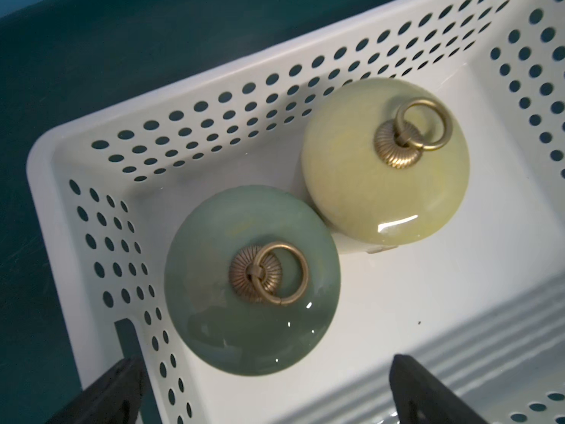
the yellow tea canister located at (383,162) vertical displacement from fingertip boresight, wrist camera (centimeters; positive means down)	-5.7
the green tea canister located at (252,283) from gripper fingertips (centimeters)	2.7
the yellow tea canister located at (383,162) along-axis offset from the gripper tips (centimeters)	4.6
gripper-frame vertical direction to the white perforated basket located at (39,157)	up
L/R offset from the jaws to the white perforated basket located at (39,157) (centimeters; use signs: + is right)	-11.0
